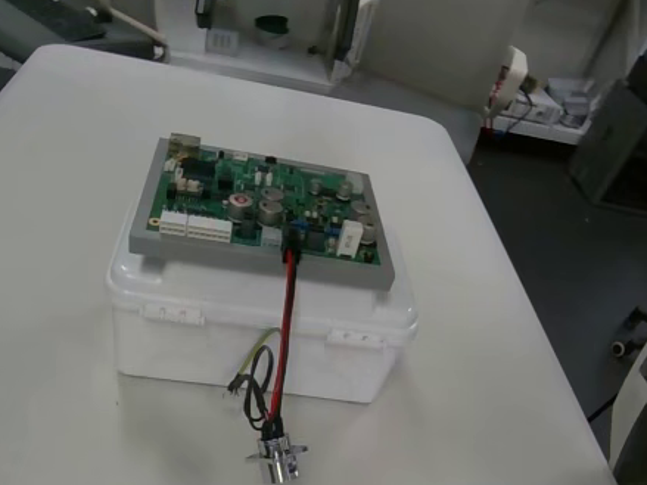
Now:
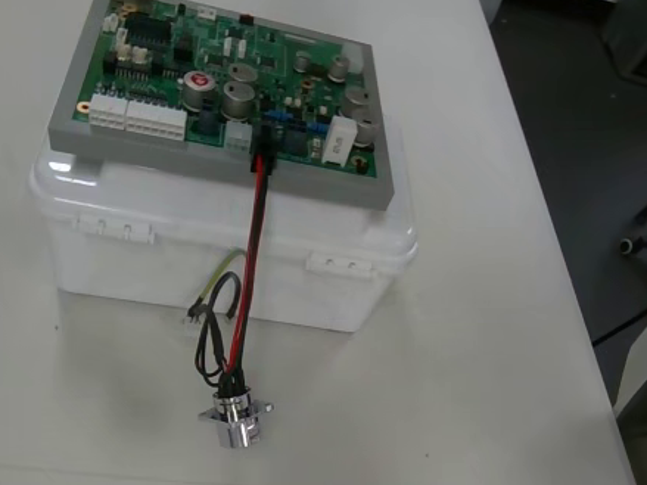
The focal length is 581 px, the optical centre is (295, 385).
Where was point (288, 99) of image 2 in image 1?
[307, 212]
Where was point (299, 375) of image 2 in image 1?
[325, 438]
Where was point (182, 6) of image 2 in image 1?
[221, 152]
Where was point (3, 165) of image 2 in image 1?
[71, 279]
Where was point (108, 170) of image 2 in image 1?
[170, 267]
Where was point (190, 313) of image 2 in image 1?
[230, 387]
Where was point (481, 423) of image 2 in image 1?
[488, 476]
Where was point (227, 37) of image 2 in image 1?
[257, 172]
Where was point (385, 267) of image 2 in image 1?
[392, 338]
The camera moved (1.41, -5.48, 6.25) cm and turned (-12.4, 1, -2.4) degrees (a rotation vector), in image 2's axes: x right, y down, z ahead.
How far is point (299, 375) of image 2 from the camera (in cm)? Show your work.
In image 1: (325, 438)
Lens distortion: small
Corrected for the turn = (325, 438) rotated by (12.4, -1, 2.4) degrees = (315, 313)
Disparity in y = 313 - 375 = -62 px
Pixels from centre = 313 - 385 = -72 px
Depth = (focal length · move down - pixels from centre · move ahead) / disparity = (581 · (-5.48) - (-72) · 6.25) / (-62) = (-3183.88 - (-450)) / (-62) = -2733.88 / (-62) = 44.1 cm
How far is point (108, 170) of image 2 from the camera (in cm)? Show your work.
In image 1: (170, 267)
Lens distortion: small
Corrected for the turn = (170, 267) rotated by (12.4, -1, 2.4) degrees = (158, 121)
Disparity in x = 158 - 108 = 50 px
Pixels from centre = 158 - 295 = -137 px
Depth = (focal length · move right - pixels from centre · move ahead) / disparity = (581 · 1.41 - (-137) · 6.25) / 50 = (819.21 - (-856.25)) / 50 = 1675.46 / 50 = 33.5 cm
